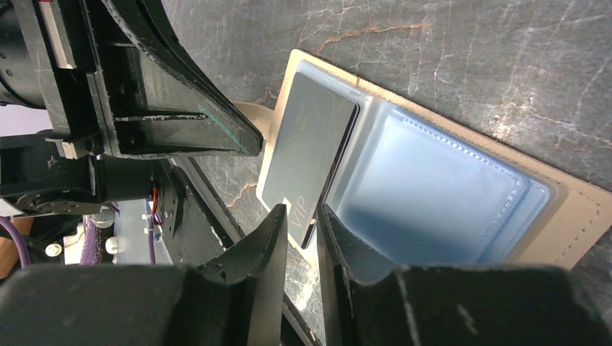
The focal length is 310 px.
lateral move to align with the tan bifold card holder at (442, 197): Right: 5.1 centimeters
